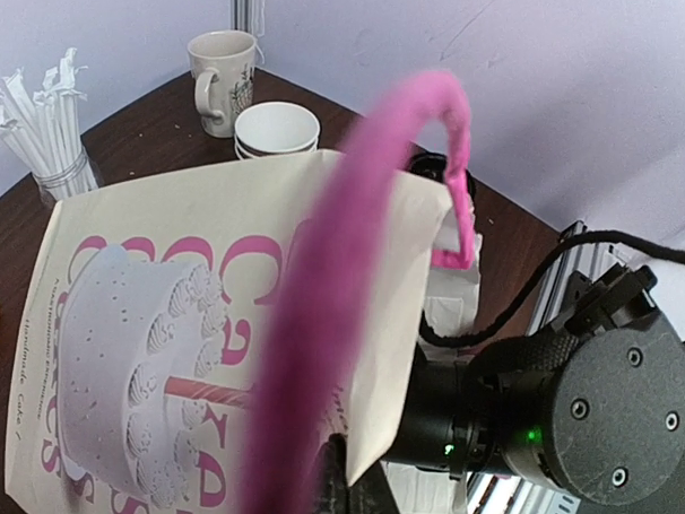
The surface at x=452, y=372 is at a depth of 171 millimeters.
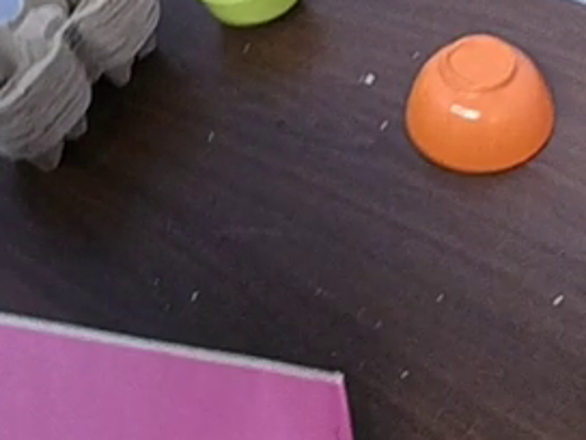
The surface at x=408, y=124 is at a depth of 566 millimeters.
